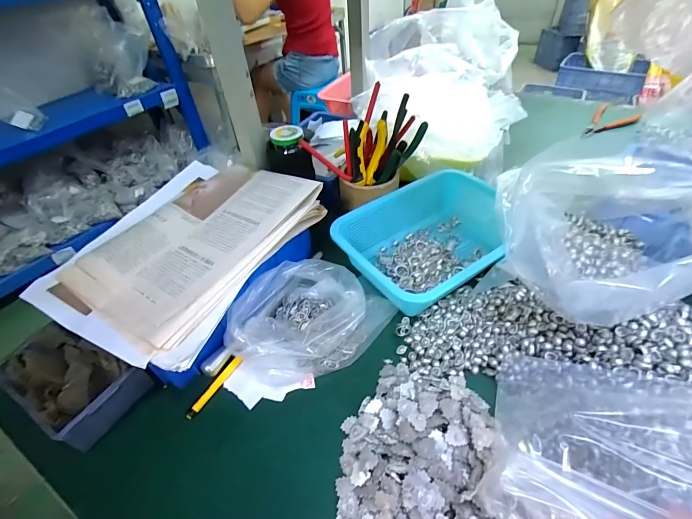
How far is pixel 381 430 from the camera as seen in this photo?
0.36 m

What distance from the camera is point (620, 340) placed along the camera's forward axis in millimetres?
368

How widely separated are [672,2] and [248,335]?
0.45 m

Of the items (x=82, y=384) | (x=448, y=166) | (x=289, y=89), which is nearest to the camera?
(x=82, y=384)

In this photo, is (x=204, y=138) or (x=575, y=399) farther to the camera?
(x=204, y=138)

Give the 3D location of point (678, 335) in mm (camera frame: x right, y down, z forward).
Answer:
(329, 75, 349)

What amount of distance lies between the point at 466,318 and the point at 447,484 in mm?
197

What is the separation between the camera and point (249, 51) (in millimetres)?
1966

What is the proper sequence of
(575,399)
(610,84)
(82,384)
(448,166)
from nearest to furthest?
(575,399), (82,384), (448,166), (610,84)

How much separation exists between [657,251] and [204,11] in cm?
61.2

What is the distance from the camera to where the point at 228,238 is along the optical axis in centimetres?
42.8

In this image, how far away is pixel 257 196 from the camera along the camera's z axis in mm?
475

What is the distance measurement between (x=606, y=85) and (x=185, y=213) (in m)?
2.75

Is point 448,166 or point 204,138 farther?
point 204,138

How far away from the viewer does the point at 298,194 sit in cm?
45.9

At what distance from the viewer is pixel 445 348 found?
1.409 feet

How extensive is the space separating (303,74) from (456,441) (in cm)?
173.0

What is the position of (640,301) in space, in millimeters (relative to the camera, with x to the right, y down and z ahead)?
(311, 44, 373)

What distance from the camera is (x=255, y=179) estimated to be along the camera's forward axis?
1.631ft

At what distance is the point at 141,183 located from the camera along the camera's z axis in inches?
67.37

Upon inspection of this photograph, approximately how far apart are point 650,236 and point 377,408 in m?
0.41

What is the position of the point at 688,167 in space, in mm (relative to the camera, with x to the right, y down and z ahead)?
(404, -108, 417)
